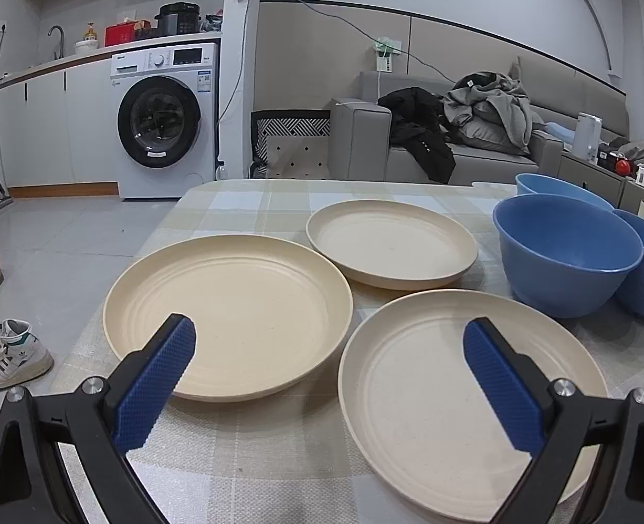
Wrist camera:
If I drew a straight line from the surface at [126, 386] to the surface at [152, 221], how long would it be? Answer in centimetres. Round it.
204
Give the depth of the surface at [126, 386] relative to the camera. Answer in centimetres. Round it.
7
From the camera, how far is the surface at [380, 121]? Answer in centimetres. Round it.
181
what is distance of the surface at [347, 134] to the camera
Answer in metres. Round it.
1.95
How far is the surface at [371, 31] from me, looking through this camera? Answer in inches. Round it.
76
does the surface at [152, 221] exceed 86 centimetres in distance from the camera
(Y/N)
Y.
